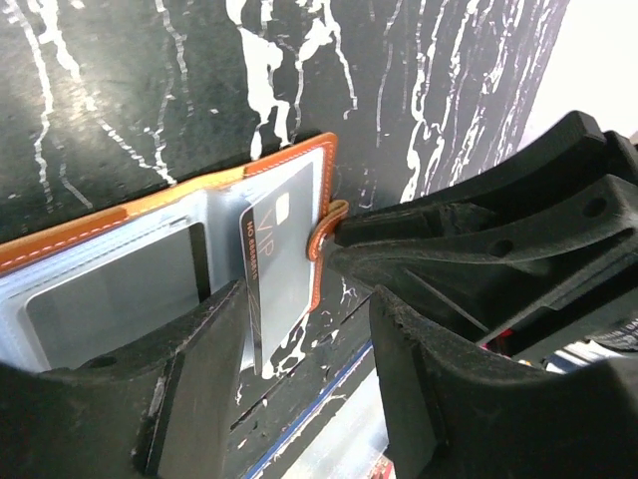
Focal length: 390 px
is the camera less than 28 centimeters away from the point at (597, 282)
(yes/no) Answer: yes
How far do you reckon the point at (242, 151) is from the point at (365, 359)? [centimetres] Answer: 28.1 centimeters
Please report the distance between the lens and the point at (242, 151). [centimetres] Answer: 14.2 centimeters
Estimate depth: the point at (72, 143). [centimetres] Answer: 9.6 centimeters
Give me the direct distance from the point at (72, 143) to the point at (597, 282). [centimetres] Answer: 17.4 centimeters
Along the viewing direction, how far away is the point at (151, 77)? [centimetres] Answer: 10.5 centimeters
